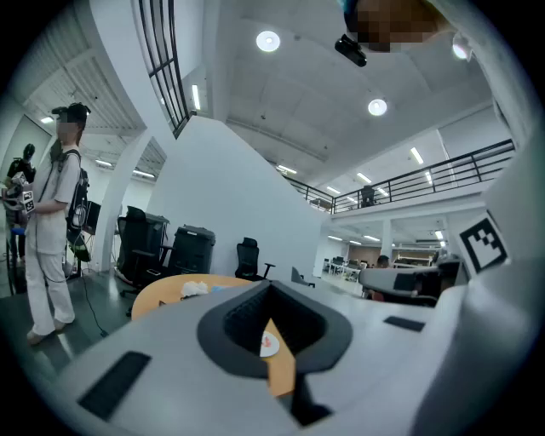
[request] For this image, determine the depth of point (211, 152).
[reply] 2400mm.
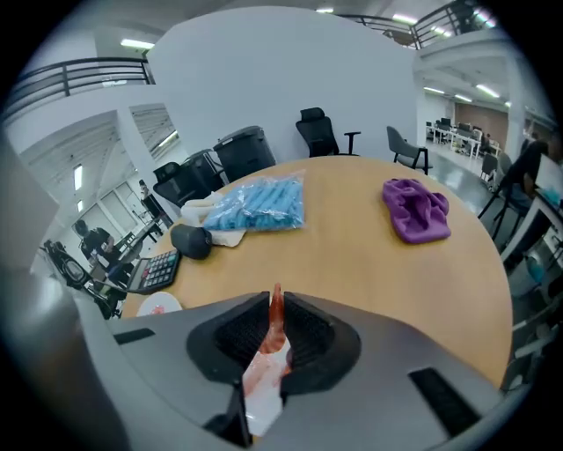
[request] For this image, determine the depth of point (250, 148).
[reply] 1255mm.
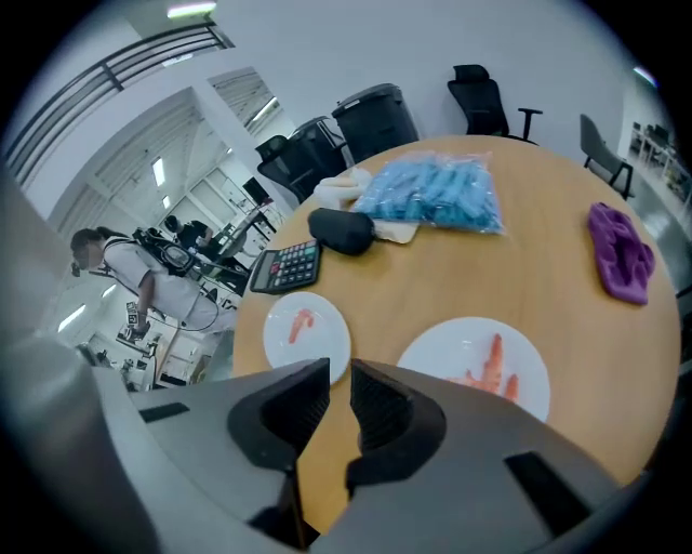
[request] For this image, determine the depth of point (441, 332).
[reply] 146mm.
